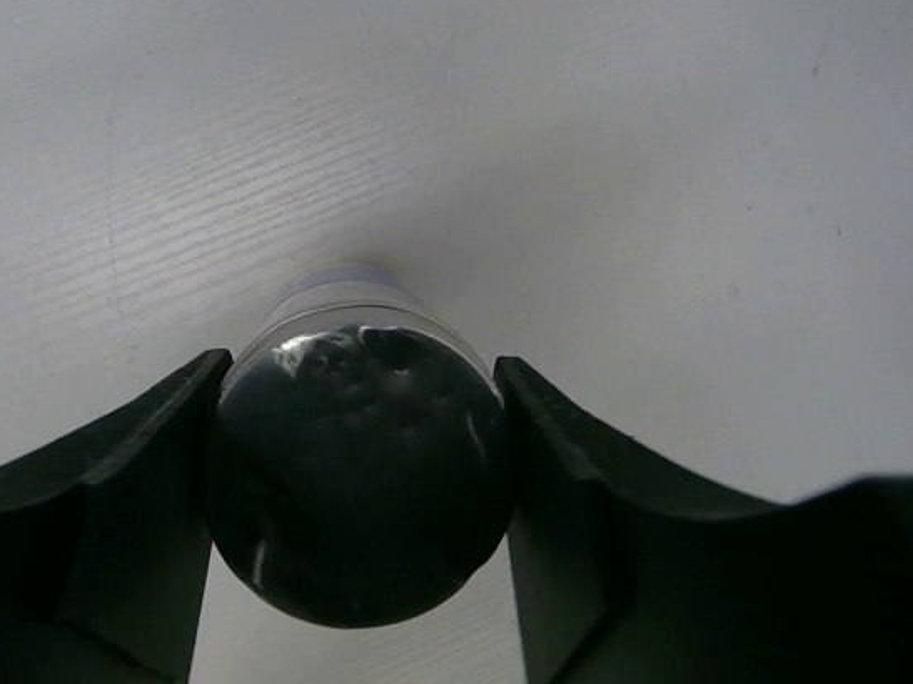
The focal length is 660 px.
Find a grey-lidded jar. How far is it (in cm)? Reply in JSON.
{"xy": [361, 467], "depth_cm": 10.8}
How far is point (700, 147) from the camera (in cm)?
26.7
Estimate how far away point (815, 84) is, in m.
0.270
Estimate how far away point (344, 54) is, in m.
0.248
